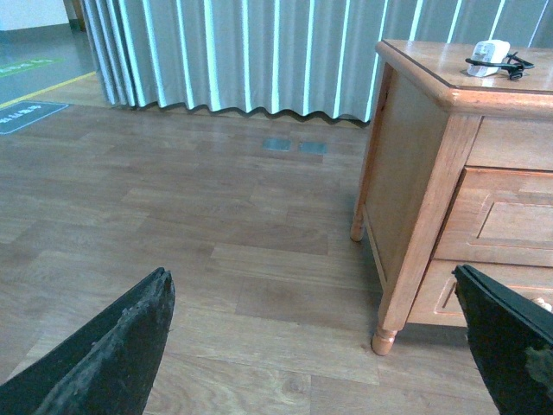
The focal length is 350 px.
If you measured from the camera, would the cabinet at pixel x=406, y=200 or the floor at pixel x=216, y=226 be closer? The cabinet
Pick the farther one: the point at x=550, y=294 or the point at x=108, y=105. The point at x=108, y=105
So how far away from us is the point at x=112, y=77 in this picture? 1897 mm
So how far away from us is the point at x=334, y=218 in this picture? 1100 mm
Okay, the point at x=291, y=55 versus the point at x=339, y=331: which one's closer to the camera? The point at x=339, y=331
What's the camera's distance to the point at x=182, y=51? 1773 mm
